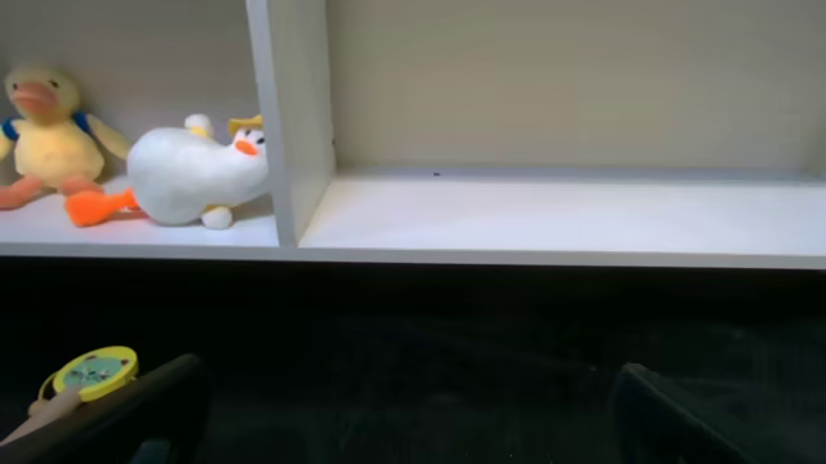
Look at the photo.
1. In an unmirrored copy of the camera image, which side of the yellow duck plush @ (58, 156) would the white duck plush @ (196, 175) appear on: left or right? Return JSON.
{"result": "right"}
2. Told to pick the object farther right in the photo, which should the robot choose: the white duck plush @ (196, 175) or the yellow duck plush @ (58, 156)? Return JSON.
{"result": "the white duck plush"}
